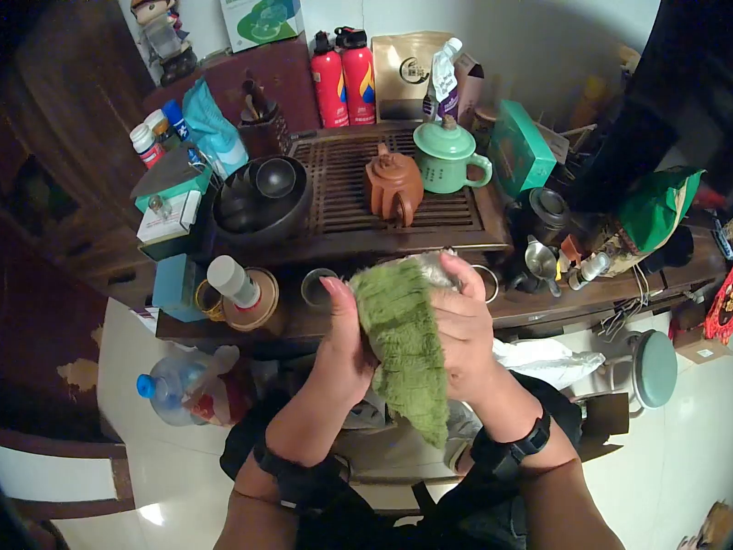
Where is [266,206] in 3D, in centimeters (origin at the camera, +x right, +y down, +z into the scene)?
(-16.4, -11.2, 43.2)

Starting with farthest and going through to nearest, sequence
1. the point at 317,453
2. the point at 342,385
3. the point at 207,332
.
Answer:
1. the point at 207,332
2. the point at 317,453
3. the point at 342,385

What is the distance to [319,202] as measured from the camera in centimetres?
45.8

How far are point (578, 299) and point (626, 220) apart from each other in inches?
7.49

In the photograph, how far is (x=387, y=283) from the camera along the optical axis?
0.695 feet

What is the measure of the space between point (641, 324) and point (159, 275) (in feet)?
4.562

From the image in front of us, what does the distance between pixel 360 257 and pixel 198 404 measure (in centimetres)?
46.9

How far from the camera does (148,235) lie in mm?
410

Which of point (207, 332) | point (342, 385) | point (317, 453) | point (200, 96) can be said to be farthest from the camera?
point (207, 332)

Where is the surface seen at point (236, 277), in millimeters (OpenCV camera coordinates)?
(-165, 3, 333)

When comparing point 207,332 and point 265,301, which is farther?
point 207,332

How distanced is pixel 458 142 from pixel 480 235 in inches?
5.71

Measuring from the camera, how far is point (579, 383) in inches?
27.56

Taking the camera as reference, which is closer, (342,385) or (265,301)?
(342,385)

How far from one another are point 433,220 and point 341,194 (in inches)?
6.46

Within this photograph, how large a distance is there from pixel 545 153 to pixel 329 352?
0.436 meters

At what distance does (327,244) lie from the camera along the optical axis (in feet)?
1.455

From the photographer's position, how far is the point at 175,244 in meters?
0.447

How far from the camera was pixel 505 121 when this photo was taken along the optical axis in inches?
17.99

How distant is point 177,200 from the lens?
0.414 meters

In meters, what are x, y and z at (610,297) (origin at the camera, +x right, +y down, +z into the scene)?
(0.525, 0.044, 0.440)

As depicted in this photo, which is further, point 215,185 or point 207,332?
point 207,332

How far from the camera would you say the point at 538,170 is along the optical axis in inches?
14.59
